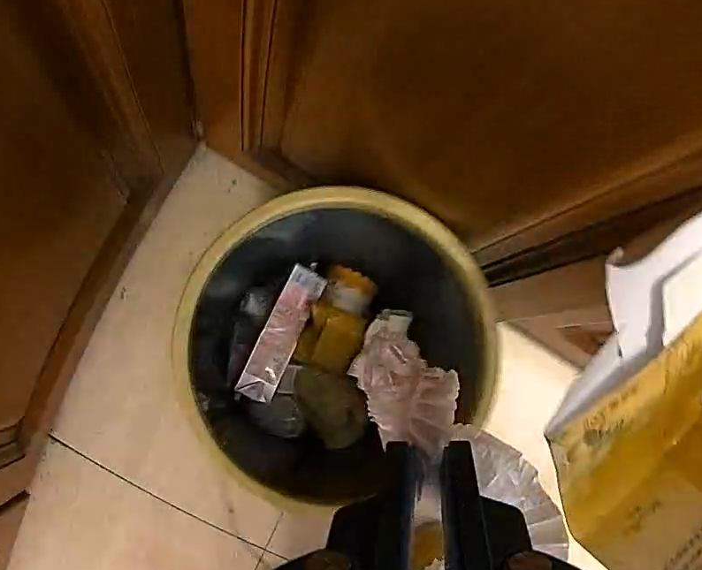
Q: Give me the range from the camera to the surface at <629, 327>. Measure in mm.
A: 160 millimeters.
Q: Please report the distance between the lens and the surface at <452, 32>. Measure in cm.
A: 22.8 centimeters.
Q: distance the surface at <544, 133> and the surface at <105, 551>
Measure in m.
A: 0.610 meters.
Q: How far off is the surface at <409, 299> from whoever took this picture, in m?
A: 0.515 meters.
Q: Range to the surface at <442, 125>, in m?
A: 0.308 meters.
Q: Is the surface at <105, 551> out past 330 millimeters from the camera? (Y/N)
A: Y.
